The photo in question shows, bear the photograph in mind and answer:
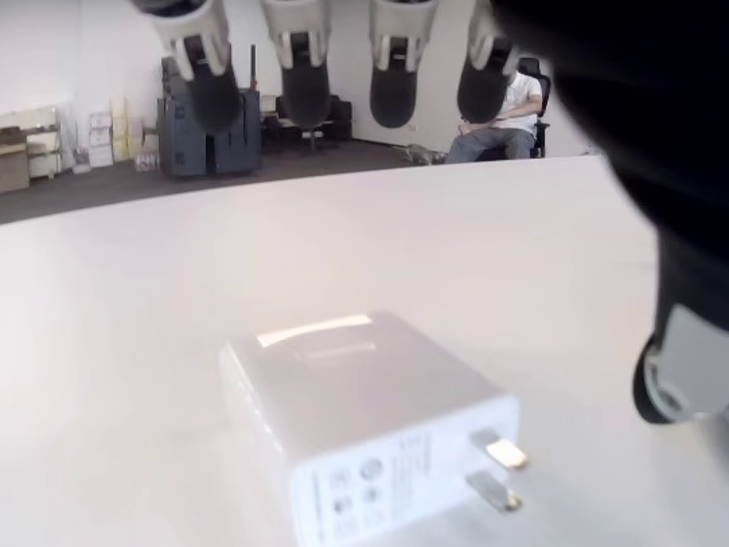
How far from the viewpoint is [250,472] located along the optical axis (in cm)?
14.8

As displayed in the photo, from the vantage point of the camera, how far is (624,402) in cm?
17.9

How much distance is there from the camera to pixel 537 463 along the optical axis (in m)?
0.15

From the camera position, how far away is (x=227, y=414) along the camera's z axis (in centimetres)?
17.6

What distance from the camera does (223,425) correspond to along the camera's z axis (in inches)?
6.68

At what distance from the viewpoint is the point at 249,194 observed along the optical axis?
48.1 centimetres

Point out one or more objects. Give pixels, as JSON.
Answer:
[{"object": "white charger", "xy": [367, 422]}]

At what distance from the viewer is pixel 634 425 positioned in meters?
0.17
